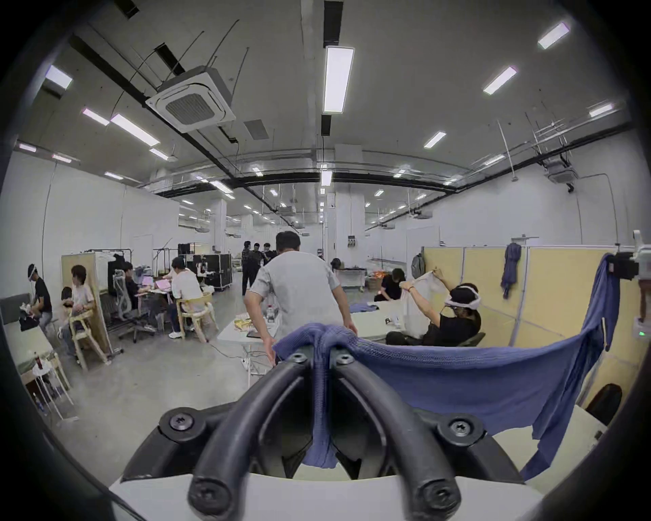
How far does pixel (x=224, y=112) lie from the point of view of this shot, in meters? Return JSON.

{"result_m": 1.89}

Depth to pixel (x=308, y=180), please. In meters, please. Return JSON.

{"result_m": 5.79}

In this picture, how far from the camera is pixel (x=425, y=175), in meters? Return JSON.

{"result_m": 6.55}

What's the z-distance of pixel (x=205, y=169) from the camera, in meters? Return JSON.

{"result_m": 5.58}

Measure how far pixel (x=224, y=112) and pixel (x=205, y=169) are from each other. In meters, please. Return JSON.

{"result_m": 4.88}

